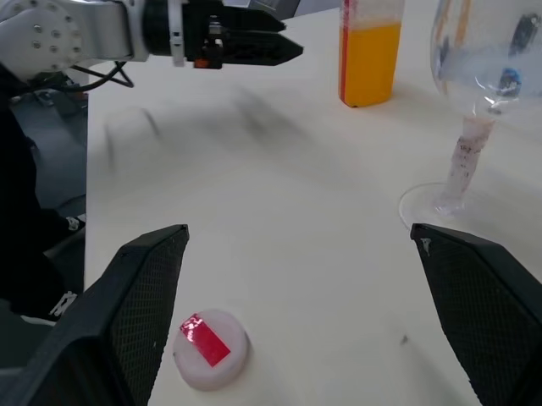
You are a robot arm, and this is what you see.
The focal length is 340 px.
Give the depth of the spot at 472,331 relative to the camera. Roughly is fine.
Measured from the camera, the spot at 472,331 is 0.07 m away.
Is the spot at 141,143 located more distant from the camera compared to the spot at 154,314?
Yes
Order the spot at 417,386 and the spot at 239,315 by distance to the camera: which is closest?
Checking the spot at 417,386 against the spot at 239,315, the one with less depth is the spot at 417,386.
